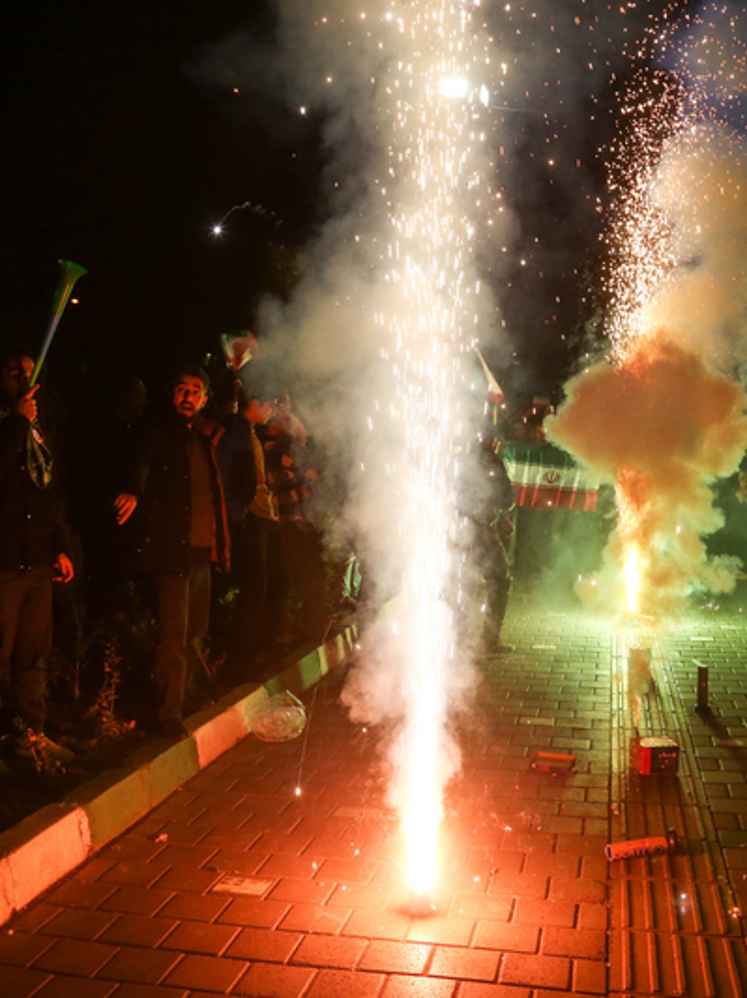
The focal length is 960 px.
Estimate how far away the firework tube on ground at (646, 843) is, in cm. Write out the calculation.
Endpoints: (605, 855), (678, 838)
Real size ≈ 36.8 cm
Size in pixels = √((678 − 605)² + (855 − 838)²) = 75 px
Depth = focal length × real size / size in pixels = 960 × 36.8 / 75 = 471.0 cm
